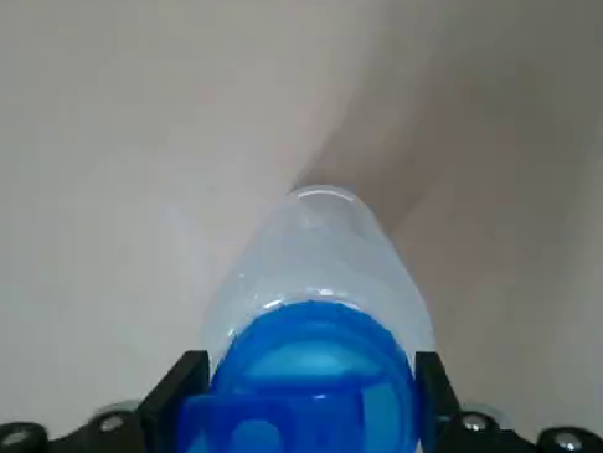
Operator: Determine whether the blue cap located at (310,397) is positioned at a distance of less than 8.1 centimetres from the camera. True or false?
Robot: false
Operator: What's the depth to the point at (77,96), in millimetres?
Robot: 387 millimetres.
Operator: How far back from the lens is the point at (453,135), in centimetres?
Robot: Somewhere near 38.0 centimetres.
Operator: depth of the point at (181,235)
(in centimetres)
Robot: I'd estimate 40.3 centimetres.
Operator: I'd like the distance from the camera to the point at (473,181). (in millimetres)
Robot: The depth is 385 millimetres.
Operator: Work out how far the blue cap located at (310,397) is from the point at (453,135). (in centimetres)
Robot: roughly 30.4 centimetres
